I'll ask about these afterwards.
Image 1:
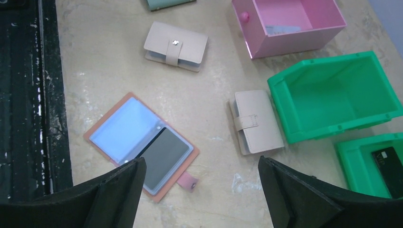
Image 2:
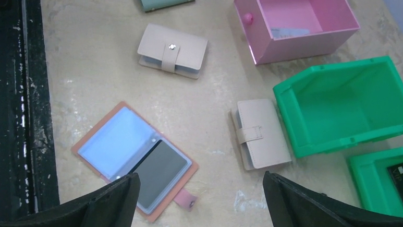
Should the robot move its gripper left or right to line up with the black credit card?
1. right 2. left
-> 1. right
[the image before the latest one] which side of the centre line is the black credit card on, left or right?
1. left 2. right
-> 2. right
